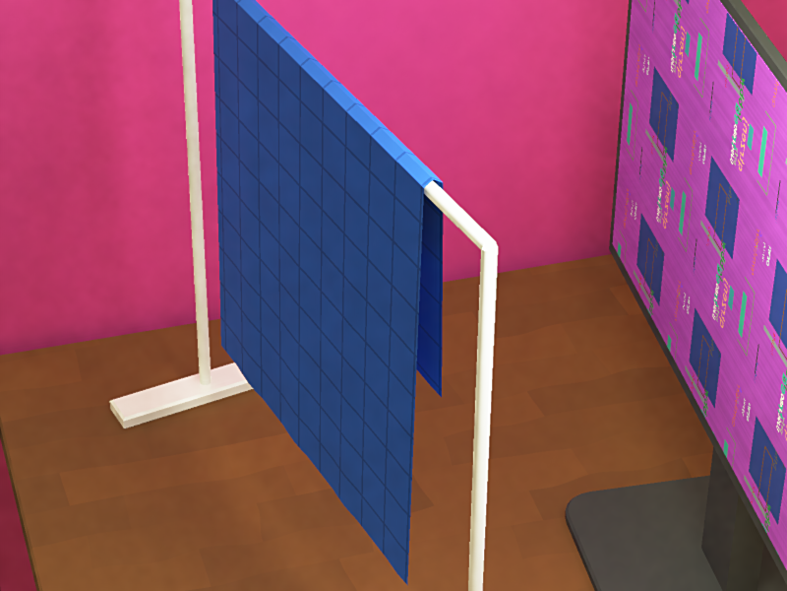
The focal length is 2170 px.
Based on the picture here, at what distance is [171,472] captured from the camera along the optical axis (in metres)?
1.74

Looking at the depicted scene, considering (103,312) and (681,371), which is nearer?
(681,371)

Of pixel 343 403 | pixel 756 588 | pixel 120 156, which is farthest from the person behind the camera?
pixel 120 156

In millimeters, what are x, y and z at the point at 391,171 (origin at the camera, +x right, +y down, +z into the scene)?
(-2, -77, 1343)

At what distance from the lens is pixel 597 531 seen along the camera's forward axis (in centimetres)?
166.8

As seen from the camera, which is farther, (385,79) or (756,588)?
(385,79)

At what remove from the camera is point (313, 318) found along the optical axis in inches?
59.86

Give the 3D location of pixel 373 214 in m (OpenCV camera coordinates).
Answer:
(-0.013, -0.052, 1.383)

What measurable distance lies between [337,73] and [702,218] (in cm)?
41.9

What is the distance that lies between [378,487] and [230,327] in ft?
0.81

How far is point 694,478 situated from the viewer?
1.72 meters

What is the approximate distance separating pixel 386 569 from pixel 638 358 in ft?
1.14

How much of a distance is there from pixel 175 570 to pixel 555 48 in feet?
1.87

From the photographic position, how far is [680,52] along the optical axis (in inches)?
60.50

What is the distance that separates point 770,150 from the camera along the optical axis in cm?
138.2

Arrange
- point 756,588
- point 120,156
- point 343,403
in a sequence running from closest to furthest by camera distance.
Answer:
point 343,403 → point 756,588 → point 120,156

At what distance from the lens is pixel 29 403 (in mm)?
1809

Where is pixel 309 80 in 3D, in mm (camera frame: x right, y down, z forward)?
(-55, -141, 1421)

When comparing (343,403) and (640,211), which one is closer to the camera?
(343,403)

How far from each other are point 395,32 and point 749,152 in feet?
1.57

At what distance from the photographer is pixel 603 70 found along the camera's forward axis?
6.243 feet

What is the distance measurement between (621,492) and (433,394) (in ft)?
0.66

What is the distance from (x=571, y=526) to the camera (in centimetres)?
167.5
